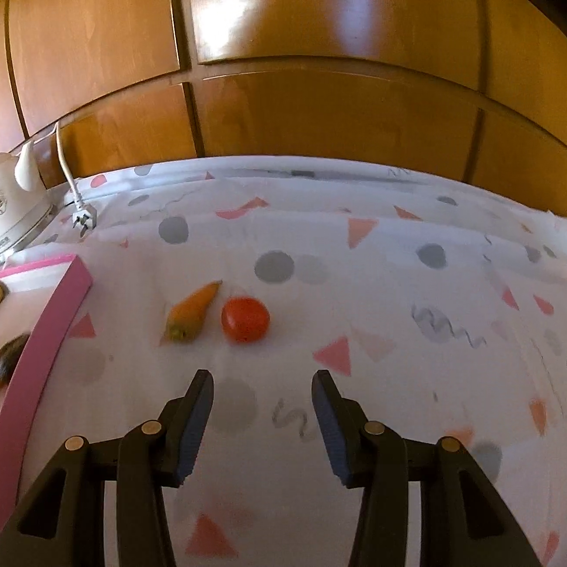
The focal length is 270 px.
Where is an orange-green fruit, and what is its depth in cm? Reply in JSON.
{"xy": [184, 322], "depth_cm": 16.0}
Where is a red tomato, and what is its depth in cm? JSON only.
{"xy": [244, 315], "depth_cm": 15.6}
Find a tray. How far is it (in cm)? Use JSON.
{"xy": [65, 284], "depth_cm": 16.9}
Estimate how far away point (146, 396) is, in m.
0.141
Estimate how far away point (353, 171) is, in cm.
29.3
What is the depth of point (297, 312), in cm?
17.8
